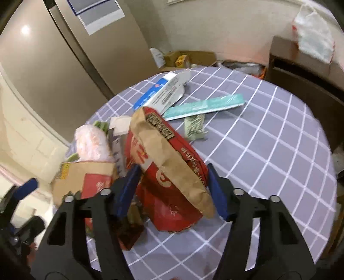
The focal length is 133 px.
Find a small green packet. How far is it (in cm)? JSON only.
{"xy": [194, 127], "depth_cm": 18.4}
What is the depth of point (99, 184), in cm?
9.5
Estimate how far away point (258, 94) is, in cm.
18.4
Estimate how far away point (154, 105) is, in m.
0.20
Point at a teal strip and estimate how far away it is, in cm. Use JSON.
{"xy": [206, 106], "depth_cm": 18.7}
